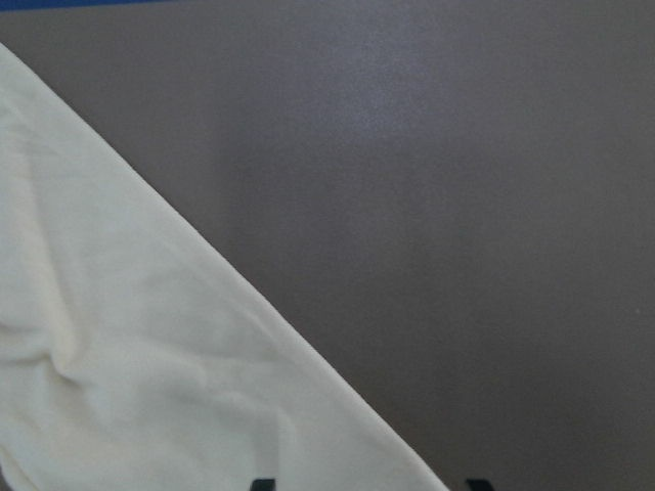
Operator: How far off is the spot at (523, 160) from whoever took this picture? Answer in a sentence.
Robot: Seen from the camera, the spot at (523, 160) lies at a depth of 19.2 cm.
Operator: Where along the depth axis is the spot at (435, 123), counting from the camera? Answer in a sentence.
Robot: Relative to the camera, the spot at (435, 123) sits at a depth of 19.8 cm.
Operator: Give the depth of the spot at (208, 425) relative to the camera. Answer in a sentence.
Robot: The camera is separated from the spot at (208, 425) by 17.2 cm.
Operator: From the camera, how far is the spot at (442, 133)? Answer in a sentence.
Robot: The z-distance from the camera to the spot at (442, 133) is 19.6 cm.
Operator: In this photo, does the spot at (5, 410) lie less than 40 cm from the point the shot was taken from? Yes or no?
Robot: yes
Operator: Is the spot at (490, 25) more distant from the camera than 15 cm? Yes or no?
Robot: yes
